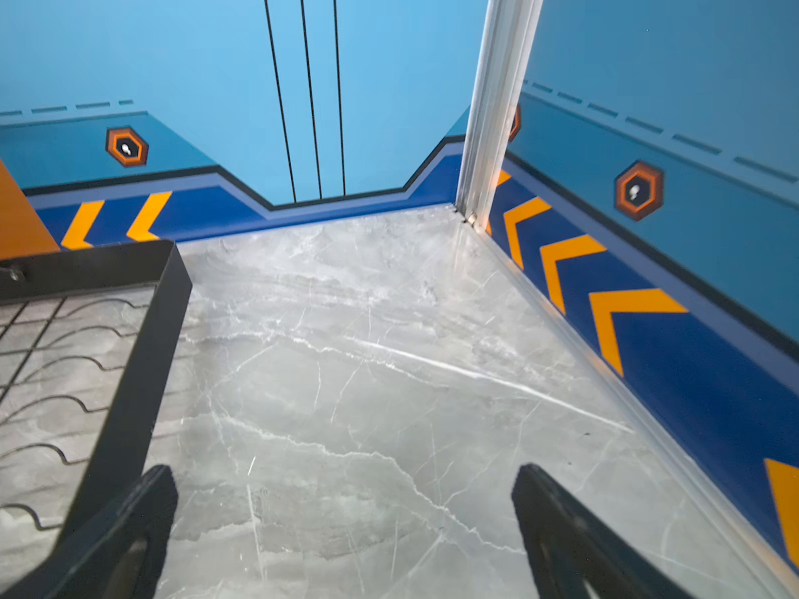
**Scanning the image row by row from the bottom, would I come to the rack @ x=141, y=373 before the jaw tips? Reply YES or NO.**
NO

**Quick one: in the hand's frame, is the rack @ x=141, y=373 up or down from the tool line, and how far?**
down 2.5 in

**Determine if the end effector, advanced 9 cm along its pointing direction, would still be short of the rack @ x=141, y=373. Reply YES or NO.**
YES

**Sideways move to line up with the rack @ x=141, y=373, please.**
left 5.8 in

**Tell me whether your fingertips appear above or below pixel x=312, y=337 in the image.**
below

